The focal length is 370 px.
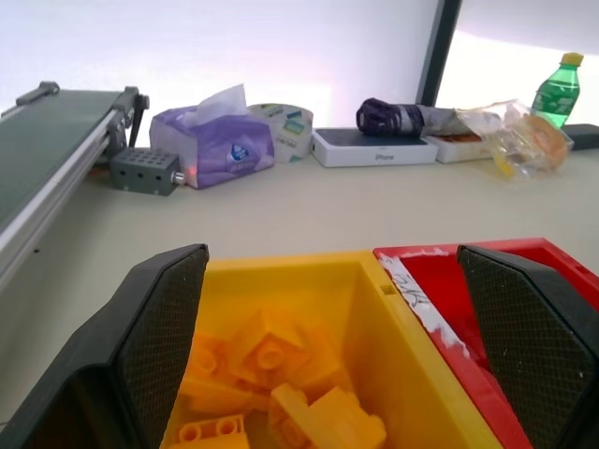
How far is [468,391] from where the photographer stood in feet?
0.432

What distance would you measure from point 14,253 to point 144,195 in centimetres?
20.1

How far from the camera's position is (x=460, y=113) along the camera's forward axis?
1.755 feet

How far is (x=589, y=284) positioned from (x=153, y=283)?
0.220 meters

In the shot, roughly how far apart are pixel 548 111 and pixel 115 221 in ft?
2.163

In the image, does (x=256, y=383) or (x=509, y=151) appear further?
(x=509, y=151)

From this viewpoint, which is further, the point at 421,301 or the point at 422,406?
the point at 421,301

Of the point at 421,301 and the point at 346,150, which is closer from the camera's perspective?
the point at 421,301

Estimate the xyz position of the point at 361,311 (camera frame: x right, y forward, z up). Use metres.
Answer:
(0.032, 0.189, -0.044)

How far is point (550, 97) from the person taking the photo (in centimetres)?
59.1

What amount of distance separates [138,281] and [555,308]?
0.079 meters

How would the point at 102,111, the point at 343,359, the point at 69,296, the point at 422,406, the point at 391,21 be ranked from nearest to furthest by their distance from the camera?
the point at 422,406 → the point at 343,359 → the point at 69,296 → the point at 102,111 → the point at 391,21

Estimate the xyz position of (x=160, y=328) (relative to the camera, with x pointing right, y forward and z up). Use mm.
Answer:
(-26, 70, -19)

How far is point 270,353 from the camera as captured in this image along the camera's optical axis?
0.582 ft

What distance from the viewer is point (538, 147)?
0.540 m

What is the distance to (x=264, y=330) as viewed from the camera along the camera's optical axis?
0.176 m

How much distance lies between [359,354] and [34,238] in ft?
0.643

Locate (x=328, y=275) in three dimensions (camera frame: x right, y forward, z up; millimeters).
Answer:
(15, 192, -25)

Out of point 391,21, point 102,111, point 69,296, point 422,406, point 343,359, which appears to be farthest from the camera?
point 391,21

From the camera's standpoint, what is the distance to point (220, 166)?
40.3cm

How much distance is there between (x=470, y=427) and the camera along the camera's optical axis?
121mm

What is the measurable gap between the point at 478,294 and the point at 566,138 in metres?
0.619

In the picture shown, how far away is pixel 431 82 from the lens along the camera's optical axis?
2.729ft
